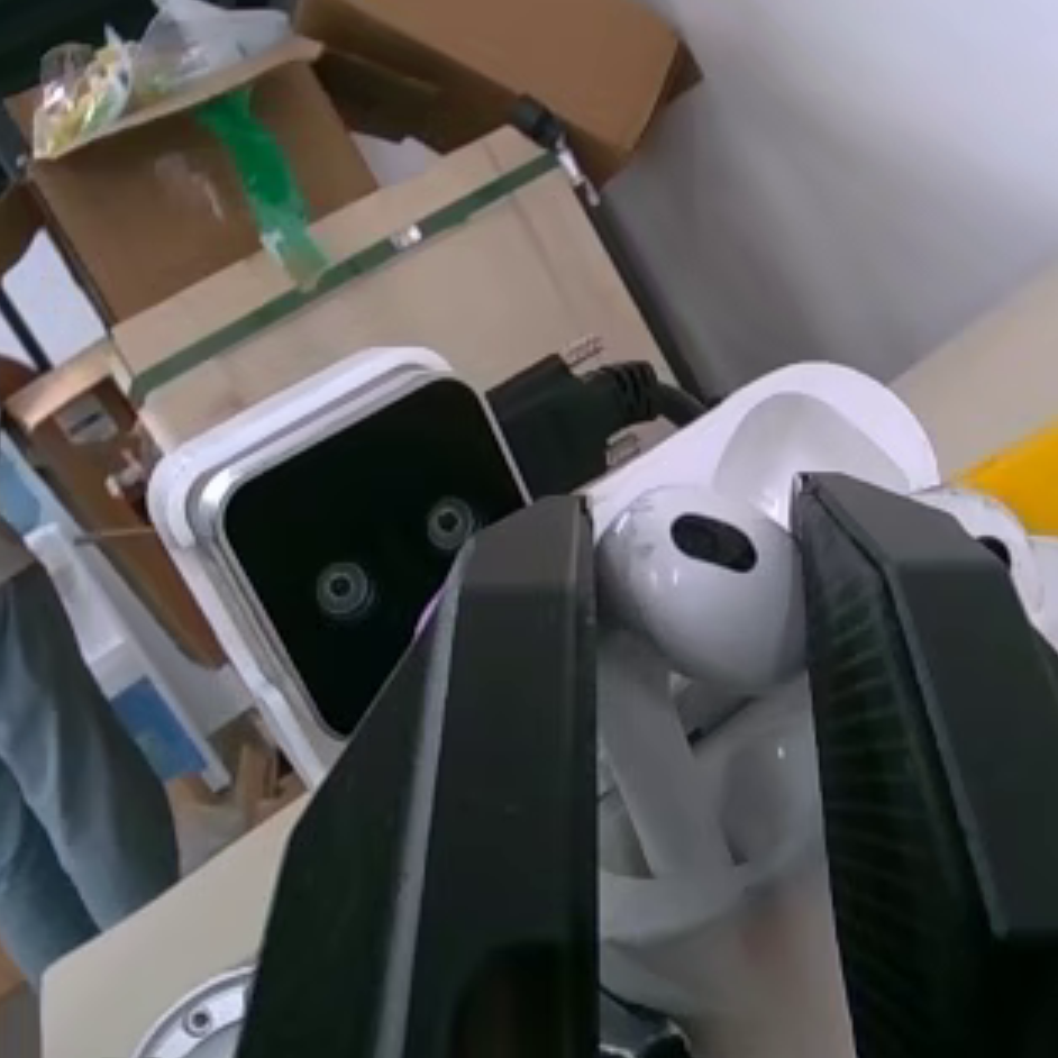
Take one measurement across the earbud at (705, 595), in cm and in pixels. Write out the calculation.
True size ≈ 1.3 cm
Opposite edges: (660, 652), (768, 518)
Size in pixels = √((768 - 660)² + (652 - 518)²) = 172 px
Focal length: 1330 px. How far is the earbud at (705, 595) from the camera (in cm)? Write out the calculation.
Distance = focal length × true size / size in pixels = 1330 × 1.3 / 172 = 10.1 cm
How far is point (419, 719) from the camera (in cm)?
7.0
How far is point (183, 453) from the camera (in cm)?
18.4
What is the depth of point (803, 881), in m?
0.094
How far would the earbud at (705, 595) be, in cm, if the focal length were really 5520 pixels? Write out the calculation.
Distance = focal length × true size / size in pixels = 5520 × 1.3 / 172 = 41.7 cm
